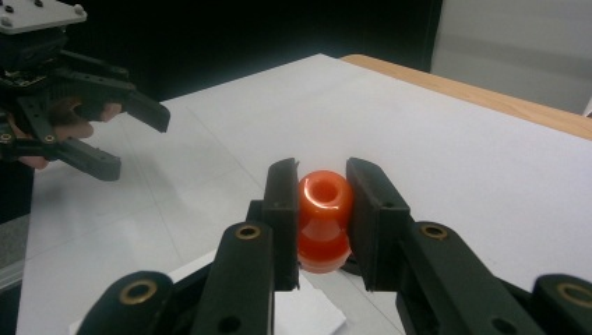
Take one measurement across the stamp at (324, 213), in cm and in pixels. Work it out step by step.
Actual size ≈ 3.2 cm
Edge pixels: (323, 273), (326, 171)
Size in pixels = √((326 − 323)² + (273 − 171)²) = 102 px
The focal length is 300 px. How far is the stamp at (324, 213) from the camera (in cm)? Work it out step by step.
Depth = focal length × actual size / size in pixels = 300 × 3.2 / 102 = 9.4 cm
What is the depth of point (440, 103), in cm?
40.1
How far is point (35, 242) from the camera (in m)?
0.264
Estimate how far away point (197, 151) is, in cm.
36.0
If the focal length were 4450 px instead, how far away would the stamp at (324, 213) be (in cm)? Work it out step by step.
Depth = focal length × actual size / size in pixels = 4450 × 3.2 / 102 = 139.6 cm
